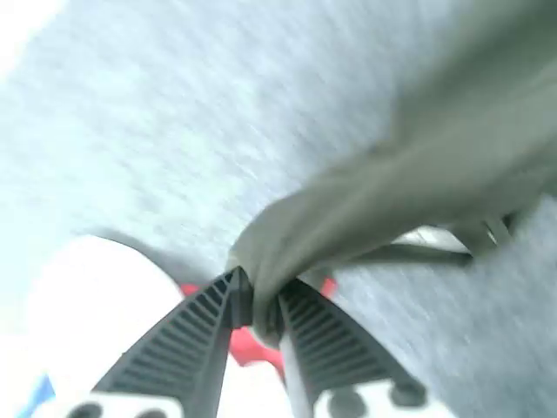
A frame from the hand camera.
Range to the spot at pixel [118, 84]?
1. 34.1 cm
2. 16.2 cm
1.

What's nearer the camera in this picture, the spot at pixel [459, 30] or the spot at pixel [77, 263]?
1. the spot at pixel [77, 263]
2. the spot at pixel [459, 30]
2.

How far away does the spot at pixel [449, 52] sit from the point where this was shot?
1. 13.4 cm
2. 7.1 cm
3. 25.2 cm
3.

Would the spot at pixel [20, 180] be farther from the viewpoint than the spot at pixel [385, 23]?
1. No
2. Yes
2.

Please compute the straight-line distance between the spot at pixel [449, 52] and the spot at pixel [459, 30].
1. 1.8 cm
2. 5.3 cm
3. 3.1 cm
1.

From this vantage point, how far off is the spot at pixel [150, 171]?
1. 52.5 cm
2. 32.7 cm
2.

